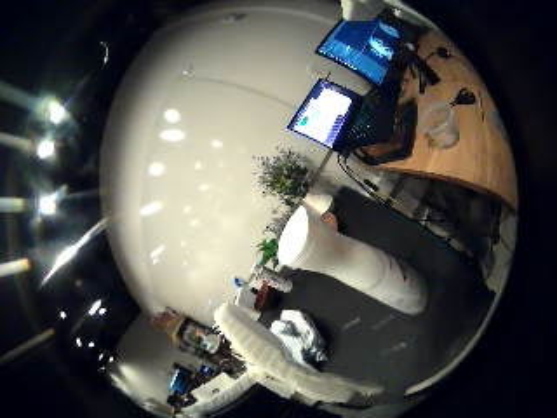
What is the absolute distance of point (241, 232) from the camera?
34.50 inches

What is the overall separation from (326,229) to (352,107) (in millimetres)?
669

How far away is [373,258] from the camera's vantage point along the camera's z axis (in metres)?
0.108

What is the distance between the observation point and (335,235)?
0.110m

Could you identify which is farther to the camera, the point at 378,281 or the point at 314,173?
the point at 314,173

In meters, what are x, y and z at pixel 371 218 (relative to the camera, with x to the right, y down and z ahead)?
(0.294, 0.038, 0.356)

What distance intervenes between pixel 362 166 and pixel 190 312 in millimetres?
2747

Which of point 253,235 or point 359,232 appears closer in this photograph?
point 359,232

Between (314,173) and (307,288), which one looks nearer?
(307,288)

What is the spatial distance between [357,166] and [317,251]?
76.3 cm

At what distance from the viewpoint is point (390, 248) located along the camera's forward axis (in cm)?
24.2

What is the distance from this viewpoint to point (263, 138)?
0.674 meters

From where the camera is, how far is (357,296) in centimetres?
25.1

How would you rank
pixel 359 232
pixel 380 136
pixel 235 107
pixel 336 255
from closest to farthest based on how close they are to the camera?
pixel 336 255
pixel 380 136
pixel 359 232
pixel 235 107

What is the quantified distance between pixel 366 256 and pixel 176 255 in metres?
1.471

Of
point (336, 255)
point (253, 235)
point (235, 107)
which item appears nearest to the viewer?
point (336, 255)

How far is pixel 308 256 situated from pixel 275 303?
738mm

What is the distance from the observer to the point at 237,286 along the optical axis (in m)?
0.736

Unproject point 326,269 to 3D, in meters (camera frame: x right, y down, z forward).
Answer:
(0.043, 0.055, 0.105)

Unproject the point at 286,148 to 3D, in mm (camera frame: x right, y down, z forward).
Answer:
(47, -313, 678)

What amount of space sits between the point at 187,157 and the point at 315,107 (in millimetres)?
838

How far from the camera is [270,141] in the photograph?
67.7 centimetres

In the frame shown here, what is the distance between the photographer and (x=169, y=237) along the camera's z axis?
0.978m
